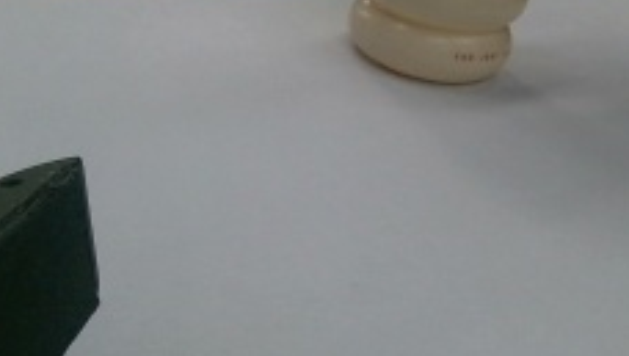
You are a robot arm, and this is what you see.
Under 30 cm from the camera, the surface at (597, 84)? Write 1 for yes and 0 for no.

0

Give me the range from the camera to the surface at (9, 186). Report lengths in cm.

Its depth is about 8.0 cm.

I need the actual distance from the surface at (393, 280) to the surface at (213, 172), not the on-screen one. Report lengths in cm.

Somewhere around 8.9 cm.

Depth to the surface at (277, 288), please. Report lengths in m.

0.204 m from the camera.

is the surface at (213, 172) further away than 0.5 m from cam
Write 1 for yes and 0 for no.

0

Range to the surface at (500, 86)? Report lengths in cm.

37.4 cm.

